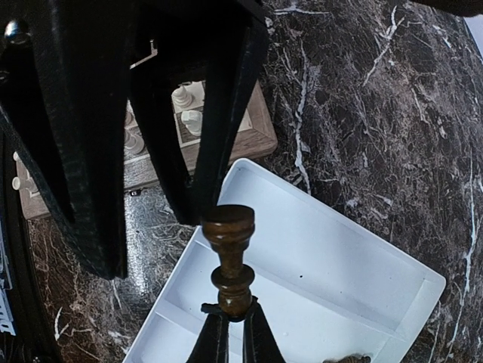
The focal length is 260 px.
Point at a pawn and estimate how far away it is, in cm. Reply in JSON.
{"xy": [192, 119], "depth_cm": 22.0}
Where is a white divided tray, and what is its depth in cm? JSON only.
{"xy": [339, 293], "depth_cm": 23.7}
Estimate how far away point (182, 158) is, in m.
0.10
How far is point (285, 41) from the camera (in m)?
0.26
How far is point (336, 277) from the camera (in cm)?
23.8
